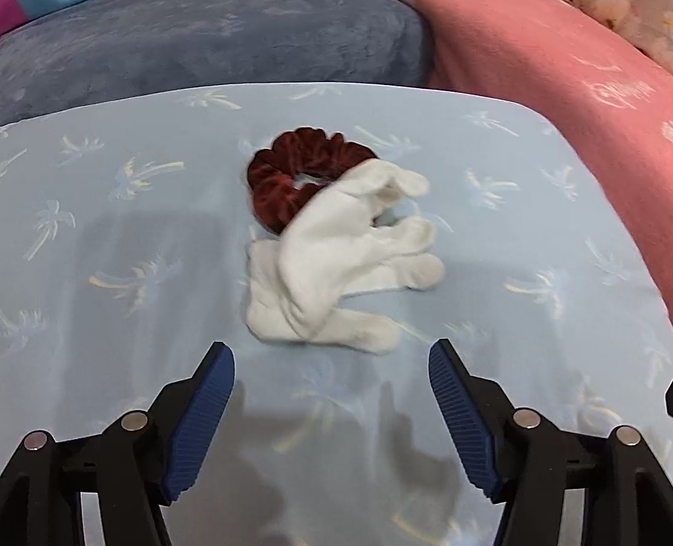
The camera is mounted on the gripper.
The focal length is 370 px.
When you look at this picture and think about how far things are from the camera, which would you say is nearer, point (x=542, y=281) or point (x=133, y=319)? point (x=133, y=319)
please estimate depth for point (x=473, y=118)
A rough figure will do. ~313 mm
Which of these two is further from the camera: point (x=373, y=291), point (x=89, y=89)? point (x=89, y=89)
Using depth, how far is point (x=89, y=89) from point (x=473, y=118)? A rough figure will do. ~407 mm
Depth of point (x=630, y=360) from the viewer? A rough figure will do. ~199 mm
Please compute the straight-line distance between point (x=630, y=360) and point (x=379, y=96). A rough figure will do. ~303 mm
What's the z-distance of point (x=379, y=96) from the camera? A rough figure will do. ~309 mm
